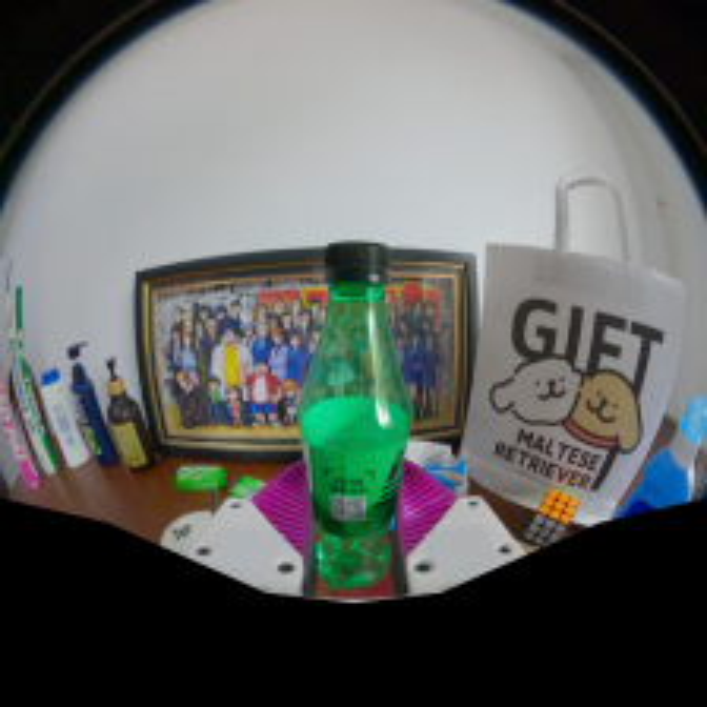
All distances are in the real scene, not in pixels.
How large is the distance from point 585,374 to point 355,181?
1.581 ft

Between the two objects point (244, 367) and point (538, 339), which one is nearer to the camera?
point (538, 339)

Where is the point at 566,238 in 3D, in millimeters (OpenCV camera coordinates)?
(251, -135, 229)

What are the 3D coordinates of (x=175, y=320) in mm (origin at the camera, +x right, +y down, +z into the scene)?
(-316, -57, 412)

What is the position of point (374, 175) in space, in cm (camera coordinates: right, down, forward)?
(3.8, -33.4, 44.2)

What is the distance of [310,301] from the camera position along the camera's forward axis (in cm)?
43.9

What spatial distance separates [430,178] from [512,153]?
0.27 metres

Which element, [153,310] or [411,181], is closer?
[153,310]

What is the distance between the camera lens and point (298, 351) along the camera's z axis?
43.7 cm

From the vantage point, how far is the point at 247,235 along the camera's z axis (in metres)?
0.44

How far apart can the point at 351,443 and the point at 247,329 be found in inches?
15.00

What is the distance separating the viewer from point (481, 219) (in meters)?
0.48

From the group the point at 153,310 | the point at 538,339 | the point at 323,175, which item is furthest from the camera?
the point at 323,175

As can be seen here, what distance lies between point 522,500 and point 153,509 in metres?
0.56

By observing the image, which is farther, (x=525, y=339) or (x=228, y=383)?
(x=228, y=383)

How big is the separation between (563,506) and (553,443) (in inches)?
3.55

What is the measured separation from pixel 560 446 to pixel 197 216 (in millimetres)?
700

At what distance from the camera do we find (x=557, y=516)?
211mm

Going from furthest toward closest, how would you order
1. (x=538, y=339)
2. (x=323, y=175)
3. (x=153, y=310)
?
1. (x=323, y=175)
2. (x=153, y=310)
3. (x=538, y=339)

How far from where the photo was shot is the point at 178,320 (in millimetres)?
413

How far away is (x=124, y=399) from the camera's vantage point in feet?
1.13

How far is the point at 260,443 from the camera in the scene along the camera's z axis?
44.3 centimetres

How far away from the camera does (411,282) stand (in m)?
0.46
